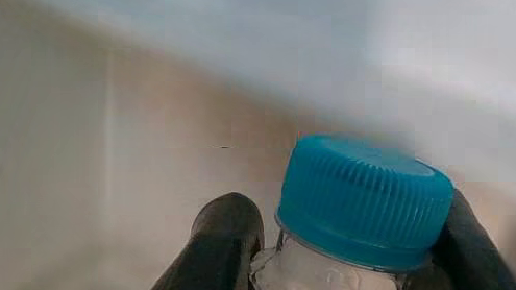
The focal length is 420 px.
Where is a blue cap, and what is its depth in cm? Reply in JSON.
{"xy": [364, 203], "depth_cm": 6.6}
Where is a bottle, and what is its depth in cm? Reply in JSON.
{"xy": [379, 240], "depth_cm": 6.9}
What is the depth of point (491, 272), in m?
0.067
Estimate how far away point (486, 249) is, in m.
0.073
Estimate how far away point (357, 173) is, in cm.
6.6
